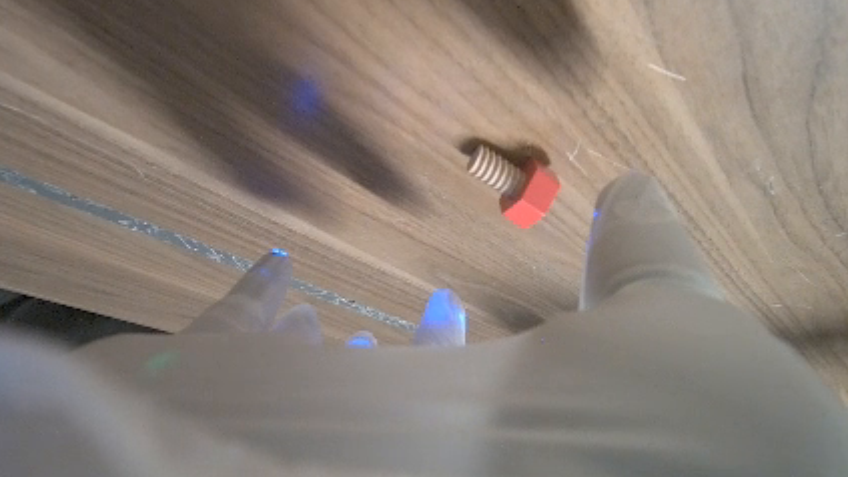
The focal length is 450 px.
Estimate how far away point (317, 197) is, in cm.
22.2
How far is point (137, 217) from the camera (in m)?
0.26
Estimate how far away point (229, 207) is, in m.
0.24
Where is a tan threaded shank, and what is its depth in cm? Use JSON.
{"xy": [490, 167], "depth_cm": 17.4}
